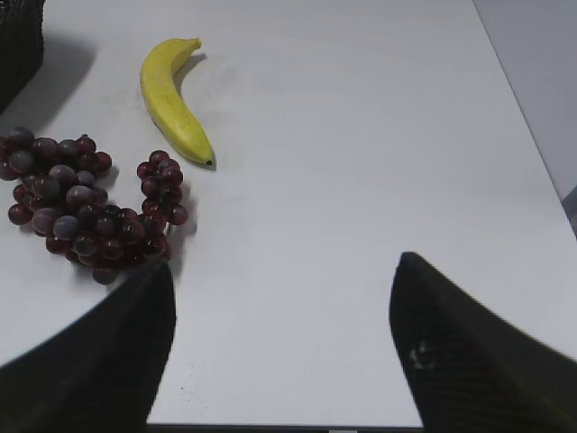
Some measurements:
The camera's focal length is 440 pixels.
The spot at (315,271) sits 349mm from the camera.
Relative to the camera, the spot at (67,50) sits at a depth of 521mm.
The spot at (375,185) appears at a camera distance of 399mm.
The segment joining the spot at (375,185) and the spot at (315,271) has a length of 104mm.
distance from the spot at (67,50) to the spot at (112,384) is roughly 538mm
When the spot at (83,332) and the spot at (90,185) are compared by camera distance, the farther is the spot at (90,185).
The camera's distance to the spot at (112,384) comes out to 80mm.
